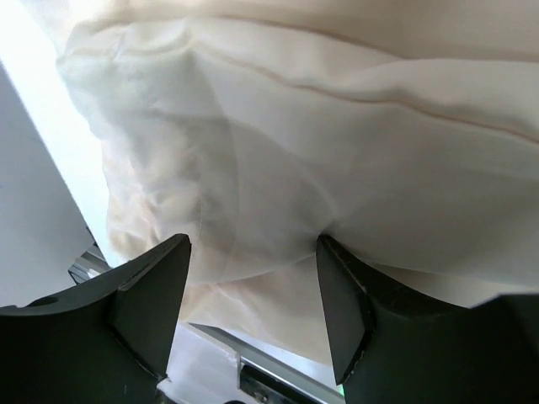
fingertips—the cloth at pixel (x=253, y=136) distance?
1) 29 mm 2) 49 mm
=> 2
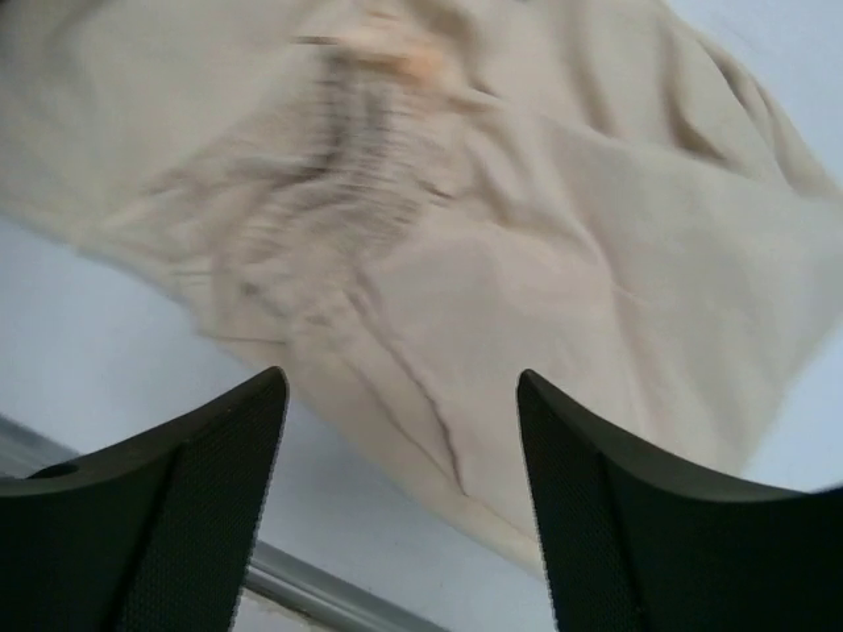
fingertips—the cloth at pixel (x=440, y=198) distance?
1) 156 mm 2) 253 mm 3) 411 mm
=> 1
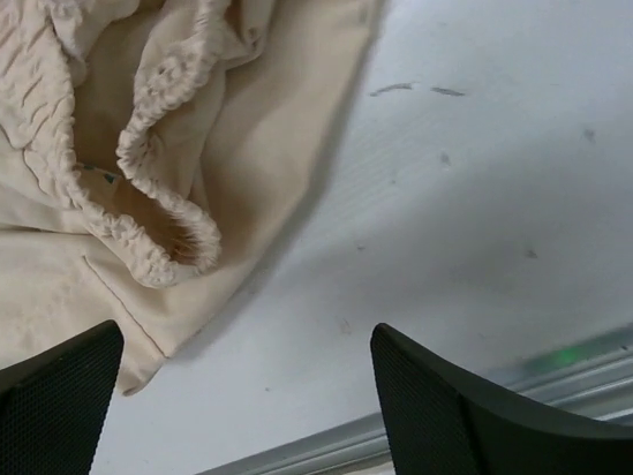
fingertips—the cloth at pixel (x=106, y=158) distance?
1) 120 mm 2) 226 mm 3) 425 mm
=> 1
